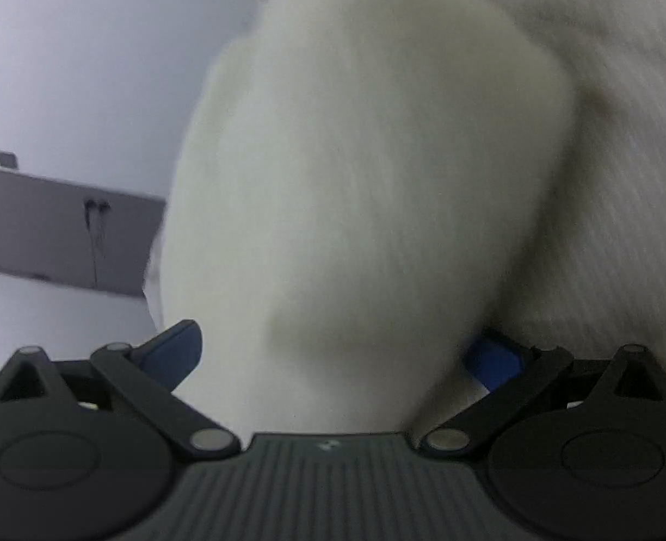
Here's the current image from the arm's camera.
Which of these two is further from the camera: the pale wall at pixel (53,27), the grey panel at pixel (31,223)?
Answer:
the grey panel
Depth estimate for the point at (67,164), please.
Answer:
1.32m
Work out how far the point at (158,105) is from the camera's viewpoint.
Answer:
1.18m
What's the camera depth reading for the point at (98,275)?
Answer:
2.04m
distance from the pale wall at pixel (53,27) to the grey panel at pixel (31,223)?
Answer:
1.10m
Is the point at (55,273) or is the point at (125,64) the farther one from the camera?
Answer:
the point at (55,273)
